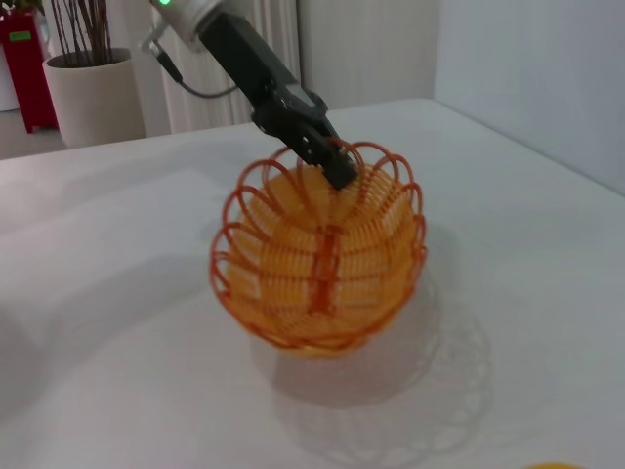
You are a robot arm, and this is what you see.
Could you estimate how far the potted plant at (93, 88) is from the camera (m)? 1.926
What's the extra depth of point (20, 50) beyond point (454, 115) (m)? 1.758
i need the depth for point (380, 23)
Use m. 1.195
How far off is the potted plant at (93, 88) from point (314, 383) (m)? 1.829
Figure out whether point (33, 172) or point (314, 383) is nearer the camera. point (314, 383)
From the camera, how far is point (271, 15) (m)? 1.646
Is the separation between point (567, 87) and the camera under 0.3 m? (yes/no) No.
